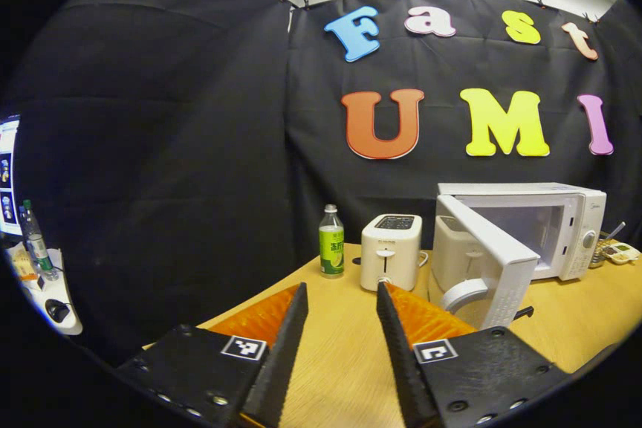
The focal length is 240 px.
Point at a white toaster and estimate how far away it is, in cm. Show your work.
Pixel: (393, 231)
Endpoints: (361, 252), (418, 253)
Apparent size = √((418 − 361)² + (253 − 252)²) = 57 px
Real size ≈ 11.8 cm
Depth = focal length × real size / apparent size = 240 × 11.8 / 57 = 49.7 cm
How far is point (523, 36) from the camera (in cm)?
68.2
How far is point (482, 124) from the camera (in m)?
0.79
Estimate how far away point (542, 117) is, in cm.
70.8
